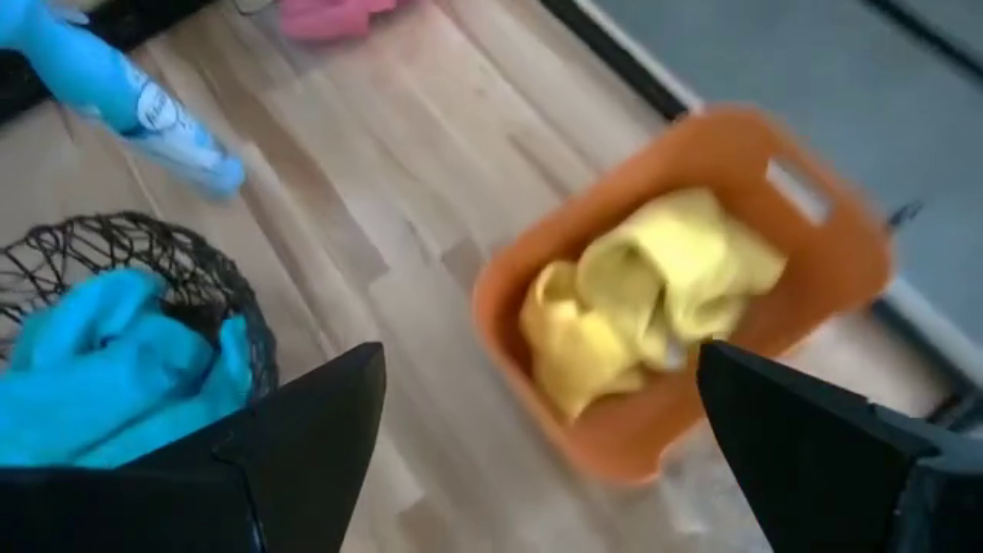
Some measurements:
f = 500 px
Q1. Please estimate the fingertips' distance from the yellow towels at pixel (652, 301).
1) 12 cm 2) 19 cm 3) 31 cm 4) 49 cm
A1. 3)

